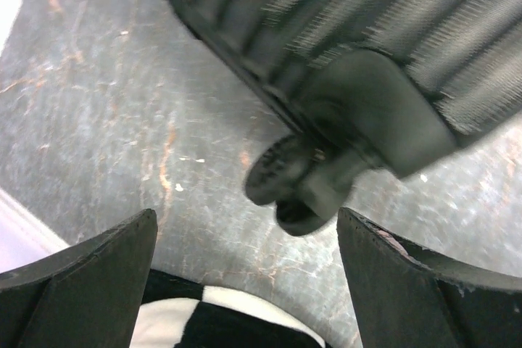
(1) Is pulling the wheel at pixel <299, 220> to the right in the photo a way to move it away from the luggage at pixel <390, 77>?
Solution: no
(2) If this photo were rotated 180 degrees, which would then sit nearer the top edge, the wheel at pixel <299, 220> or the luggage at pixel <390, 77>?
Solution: the wheel
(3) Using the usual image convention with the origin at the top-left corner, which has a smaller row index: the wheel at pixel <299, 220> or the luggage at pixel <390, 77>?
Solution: the luggage
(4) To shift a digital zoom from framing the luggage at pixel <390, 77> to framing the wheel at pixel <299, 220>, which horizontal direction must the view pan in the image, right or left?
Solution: left
